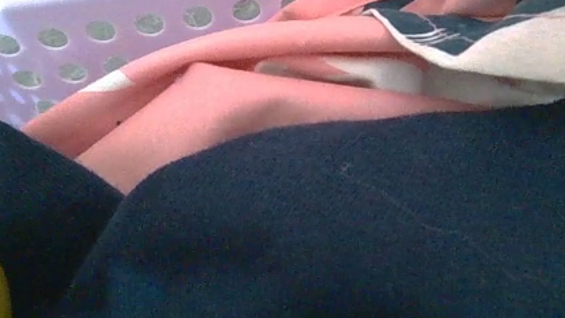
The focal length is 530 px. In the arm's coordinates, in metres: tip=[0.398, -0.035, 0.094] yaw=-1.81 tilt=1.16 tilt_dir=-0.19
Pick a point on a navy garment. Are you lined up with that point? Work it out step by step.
Navy garment: pixel (422, 264)
Where the gripper would land if lowered vertically: (273, 286)
Offset right in the picture ≈ 0.022 m
Offset up in the picture ≈ -0.007 m (measured parallel to the ground, though from here the point appears above the landing spot)
Picture right, in the arm's axes = (cos(yaw), sin(yaw)) = (cos(-1.81), sin(-1.81)) = (-0.237, -0.972)
Picture up, in the arm's axes = (-sin(yaw), cos(yaw)) = (0.972, -0.237)
Move = offset right · picture right + offset up · picture up = 0.022 · (-0.237, -0.972) + (-0.007) · (0.972, -0.237) = (-0.012, -0.020) m
New position = tip + move = (0.398, -0.035) + (-0.012, -0.020) = (0.386, -0.055) m
Length of the move = √((-0.012)² + (-0.020)²) = 0.023 m
Lined up (within 0.02 m)? 0.023 ≥ 0.02, so no
